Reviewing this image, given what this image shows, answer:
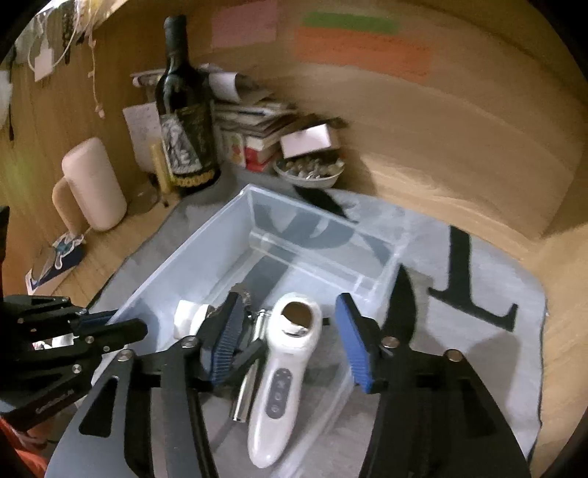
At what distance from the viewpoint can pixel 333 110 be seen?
32.0cm

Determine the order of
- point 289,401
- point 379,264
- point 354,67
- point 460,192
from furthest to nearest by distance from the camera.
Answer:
point 460,192
point 354,67
point 379,264
point 289,401

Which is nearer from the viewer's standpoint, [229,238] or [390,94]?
[229,238]

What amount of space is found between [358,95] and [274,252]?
26.7cm

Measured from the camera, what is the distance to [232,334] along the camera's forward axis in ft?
0.305

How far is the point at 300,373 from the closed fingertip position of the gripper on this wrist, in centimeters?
7.2

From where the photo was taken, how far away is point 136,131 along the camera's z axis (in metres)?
0.315

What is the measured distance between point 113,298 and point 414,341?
0.352m

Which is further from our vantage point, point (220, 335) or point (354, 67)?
point (354, 67)

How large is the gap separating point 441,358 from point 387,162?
341 mm

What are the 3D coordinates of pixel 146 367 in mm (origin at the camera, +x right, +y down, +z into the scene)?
(-54, 47, 64)

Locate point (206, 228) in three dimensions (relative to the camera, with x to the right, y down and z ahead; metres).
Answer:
(-0.073, -0.014, 0.191)

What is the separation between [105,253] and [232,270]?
9.02 inches

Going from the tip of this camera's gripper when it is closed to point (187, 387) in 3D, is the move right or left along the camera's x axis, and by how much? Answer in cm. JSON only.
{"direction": "left", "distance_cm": 3.1}

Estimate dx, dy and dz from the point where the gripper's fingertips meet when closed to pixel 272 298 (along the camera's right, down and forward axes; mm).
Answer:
(-17, 19, 98)

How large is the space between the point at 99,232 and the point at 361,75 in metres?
0.507

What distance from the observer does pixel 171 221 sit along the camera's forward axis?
0.961ft

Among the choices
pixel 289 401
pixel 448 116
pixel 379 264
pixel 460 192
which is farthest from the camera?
pixel 460 192

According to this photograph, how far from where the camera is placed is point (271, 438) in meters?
0.123

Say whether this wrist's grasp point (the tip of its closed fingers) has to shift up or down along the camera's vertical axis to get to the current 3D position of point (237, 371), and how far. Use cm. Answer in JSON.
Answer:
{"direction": "down", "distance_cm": 6.4}

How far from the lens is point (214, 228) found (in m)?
0.203

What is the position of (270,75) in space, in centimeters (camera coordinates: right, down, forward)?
(-3.1, -29.5, 31.6)

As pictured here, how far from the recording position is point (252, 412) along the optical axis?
138 millimetres

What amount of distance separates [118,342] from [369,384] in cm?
15.7

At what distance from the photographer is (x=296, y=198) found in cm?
31.7

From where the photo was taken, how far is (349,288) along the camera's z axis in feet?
0.766

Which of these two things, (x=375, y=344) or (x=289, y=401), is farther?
(x=289, y=401)
